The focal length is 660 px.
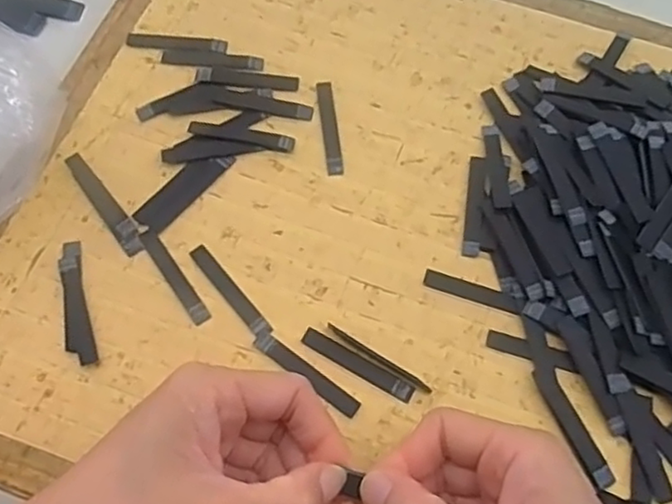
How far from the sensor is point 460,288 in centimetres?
34.6

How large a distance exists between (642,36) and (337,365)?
287 mm

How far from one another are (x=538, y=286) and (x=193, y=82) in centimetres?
22.9

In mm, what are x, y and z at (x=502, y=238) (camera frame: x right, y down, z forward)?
(89, -7, 350)

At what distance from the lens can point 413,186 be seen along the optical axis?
370 millimetres

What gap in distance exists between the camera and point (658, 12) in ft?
1.659

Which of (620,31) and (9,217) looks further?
(620,31)

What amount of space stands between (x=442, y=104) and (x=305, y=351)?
171 mm

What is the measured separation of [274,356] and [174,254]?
0.077 metres

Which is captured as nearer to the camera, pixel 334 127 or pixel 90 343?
pixel 90 343

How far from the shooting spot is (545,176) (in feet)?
1.187

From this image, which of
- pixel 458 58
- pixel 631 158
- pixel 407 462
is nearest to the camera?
pixel 407 462

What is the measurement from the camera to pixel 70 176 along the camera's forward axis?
365 millimetres

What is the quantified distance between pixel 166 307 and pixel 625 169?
0.836 feet

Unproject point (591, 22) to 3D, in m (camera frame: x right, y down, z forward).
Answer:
(0.165, -0.148, 0.424)

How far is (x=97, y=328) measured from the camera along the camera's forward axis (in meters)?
0.329

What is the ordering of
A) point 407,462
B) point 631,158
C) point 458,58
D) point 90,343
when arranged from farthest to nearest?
1. point 458,58
2. point 631,158
3. point 90,343
4. point 407,462

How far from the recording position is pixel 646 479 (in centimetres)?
30.7

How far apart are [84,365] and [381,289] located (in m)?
0.153

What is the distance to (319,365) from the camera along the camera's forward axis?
0.326 metres

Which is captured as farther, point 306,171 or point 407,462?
point 306,171

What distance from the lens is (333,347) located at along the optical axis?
33.0cm

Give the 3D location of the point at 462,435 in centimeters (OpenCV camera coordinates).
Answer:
(5.1, 7.4, 26.5)
